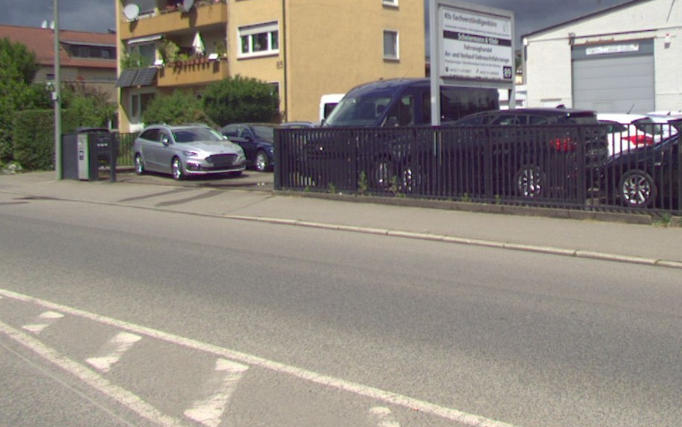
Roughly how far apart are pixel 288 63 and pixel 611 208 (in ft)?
80.9

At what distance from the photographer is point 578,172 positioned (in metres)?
10.9

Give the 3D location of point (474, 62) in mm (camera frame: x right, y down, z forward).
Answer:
(2583, -2831, 14186)

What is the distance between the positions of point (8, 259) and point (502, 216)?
685 centimetres

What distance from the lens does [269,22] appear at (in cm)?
3426

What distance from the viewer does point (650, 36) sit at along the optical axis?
3006 centimetres

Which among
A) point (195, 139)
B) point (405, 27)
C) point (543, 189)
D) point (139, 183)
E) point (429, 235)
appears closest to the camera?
point (429, 235)

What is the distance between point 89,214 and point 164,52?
26.9 meters

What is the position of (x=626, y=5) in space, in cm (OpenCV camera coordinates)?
(1238, -867, 3058)

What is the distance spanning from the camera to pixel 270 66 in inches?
1358

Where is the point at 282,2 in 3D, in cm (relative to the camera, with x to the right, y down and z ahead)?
(-260, -918, 3325)

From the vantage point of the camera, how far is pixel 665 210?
1026 cm

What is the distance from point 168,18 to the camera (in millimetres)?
39423

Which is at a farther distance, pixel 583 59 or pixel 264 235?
pixel 583 59

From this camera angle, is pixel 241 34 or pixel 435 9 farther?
pixel 241 34

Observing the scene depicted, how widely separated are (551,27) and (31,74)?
21.9 m

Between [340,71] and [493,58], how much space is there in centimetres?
2156

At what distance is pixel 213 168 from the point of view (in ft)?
67.6

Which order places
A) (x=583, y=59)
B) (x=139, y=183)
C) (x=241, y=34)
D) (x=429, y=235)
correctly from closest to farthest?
(x=429, y=235)
(x=139, y=183)
(x=583, y=59)
(x=241, y=34)

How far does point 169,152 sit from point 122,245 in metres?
10.8

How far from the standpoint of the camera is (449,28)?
13568 mm

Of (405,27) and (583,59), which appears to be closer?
(583,59)

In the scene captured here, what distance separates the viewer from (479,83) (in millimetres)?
14389
